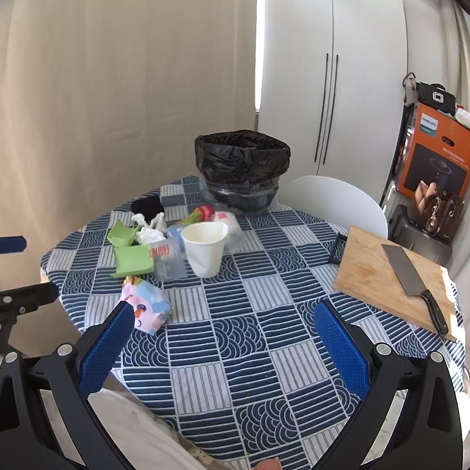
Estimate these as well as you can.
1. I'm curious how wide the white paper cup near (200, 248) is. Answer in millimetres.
about 64 mm
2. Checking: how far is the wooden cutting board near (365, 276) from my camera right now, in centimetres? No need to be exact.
about 39 cm
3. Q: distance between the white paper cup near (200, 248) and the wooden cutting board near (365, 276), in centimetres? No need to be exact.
about 34 cm
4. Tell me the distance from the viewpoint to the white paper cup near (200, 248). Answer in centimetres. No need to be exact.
about 36 cm
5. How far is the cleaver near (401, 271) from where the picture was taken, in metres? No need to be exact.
about 0.38 m
